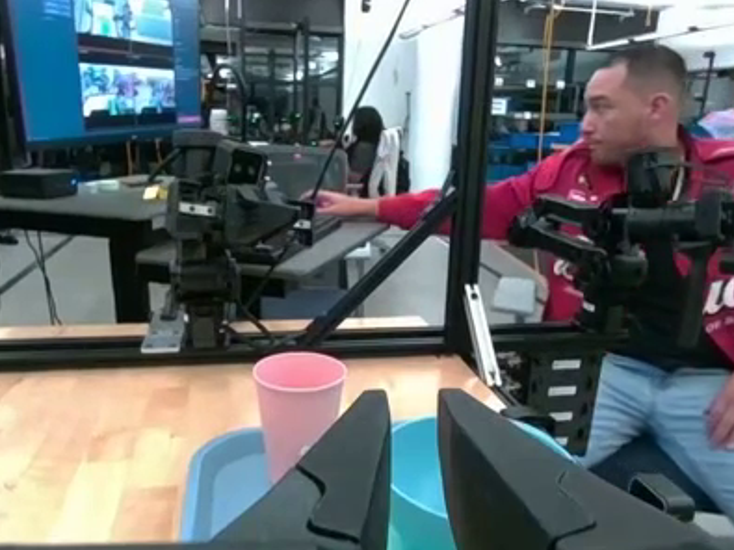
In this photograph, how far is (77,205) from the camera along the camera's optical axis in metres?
1.26

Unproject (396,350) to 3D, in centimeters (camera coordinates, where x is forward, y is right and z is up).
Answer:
(87.5, 4.2, -11.0)

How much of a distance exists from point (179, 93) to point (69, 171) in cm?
48.7

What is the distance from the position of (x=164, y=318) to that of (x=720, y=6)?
564.7 centimetres

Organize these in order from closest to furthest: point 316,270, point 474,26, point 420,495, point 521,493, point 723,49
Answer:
point 521,493 → point 420,495 → point 474,26 → point 316,270 → point 723,49

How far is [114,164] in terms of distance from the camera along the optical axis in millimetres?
1579

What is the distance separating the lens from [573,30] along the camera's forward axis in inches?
213.62

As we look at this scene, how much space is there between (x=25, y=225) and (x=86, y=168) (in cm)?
27.0

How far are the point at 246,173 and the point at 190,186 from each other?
0.07 meters

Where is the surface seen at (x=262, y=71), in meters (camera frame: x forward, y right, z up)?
(4.966, -0.856, 1.656)

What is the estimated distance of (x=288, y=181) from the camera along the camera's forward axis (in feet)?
8.85

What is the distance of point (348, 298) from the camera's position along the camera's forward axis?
2.809ft

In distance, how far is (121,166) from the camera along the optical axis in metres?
1.61

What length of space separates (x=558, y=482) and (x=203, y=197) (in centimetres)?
62.0

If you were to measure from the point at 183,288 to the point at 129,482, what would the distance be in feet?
0.97

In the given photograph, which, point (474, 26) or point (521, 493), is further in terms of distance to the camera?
point (474, 26)

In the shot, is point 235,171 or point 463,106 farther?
point 463,106

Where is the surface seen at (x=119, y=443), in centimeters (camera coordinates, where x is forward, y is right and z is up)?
(60.9, -25.7, -17.5)

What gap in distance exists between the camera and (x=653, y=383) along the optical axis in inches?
39.46

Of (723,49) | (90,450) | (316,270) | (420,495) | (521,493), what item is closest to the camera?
(521,493)

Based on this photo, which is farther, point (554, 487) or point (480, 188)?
point (480, 188)

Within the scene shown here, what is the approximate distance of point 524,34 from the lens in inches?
215.79

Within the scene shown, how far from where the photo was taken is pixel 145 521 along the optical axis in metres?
0.49
